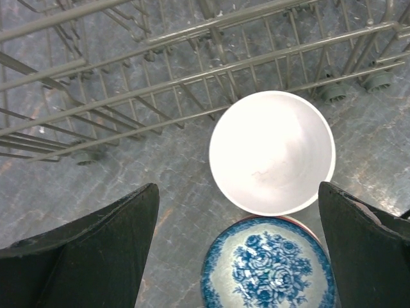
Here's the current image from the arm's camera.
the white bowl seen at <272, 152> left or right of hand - Right.
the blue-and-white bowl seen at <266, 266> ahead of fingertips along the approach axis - 1.2 cm.
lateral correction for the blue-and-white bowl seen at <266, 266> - Right: 2.9 cm.
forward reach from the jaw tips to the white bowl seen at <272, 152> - 10.4 cm.
